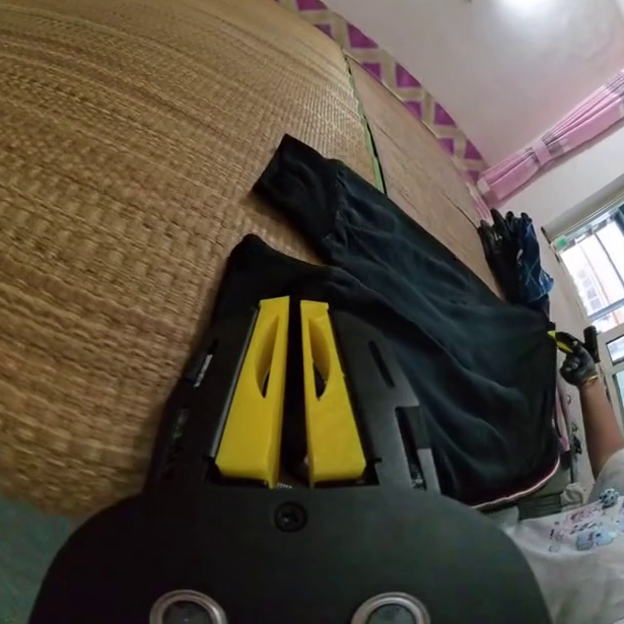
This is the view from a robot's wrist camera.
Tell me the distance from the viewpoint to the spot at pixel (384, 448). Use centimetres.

That's 6.6cm.

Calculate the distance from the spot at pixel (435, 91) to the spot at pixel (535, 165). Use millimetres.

886mm or so.

